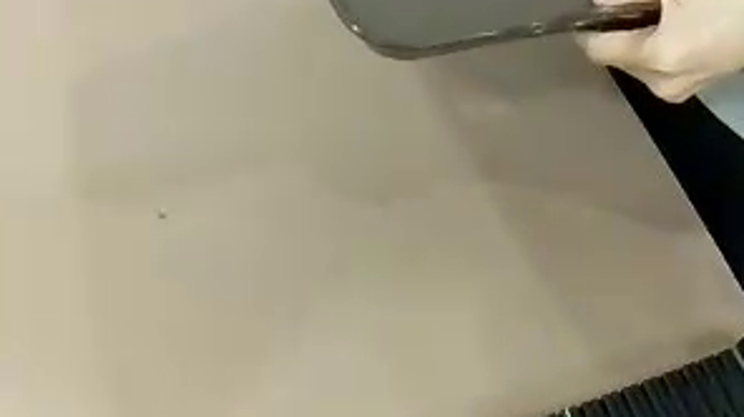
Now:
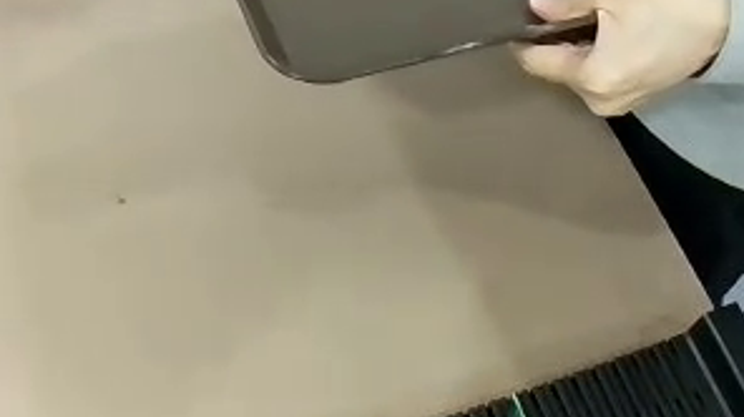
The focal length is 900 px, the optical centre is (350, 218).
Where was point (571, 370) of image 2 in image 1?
[621, 385]
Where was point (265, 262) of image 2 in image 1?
[309, 278]
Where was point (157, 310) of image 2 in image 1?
[199, 326]
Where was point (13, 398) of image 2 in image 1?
[53, 415]
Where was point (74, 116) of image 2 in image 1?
[112, 131]
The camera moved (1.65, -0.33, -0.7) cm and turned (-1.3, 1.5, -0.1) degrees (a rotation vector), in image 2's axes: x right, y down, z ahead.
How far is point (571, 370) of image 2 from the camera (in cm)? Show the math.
Match in image 1: (621, 385)
Lens distortion: too large to triangulate
Depth by eye ~ 62.4 cm
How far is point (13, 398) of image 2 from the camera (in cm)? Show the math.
Match in image 1: (53, 415)
Lens distortion: too large to triangulate
Depth by eye ~ 62.5 cm
